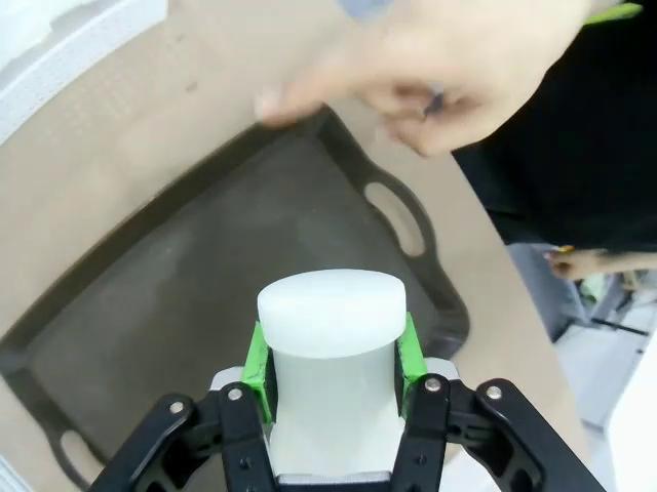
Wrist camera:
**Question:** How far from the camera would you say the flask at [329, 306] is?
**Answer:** Close to 0.112 m.

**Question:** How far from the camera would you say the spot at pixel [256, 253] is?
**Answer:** Close to 0.318 m.

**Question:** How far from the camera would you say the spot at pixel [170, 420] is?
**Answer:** Close to 0.088 m.

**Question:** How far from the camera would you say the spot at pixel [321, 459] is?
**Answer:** Close to 0.116 m.

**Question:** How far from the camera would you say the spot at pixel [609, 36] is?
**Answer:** Close to 0.275 m.

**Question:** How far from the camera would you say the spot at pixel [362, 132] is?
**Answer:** Close to 0.348 m.

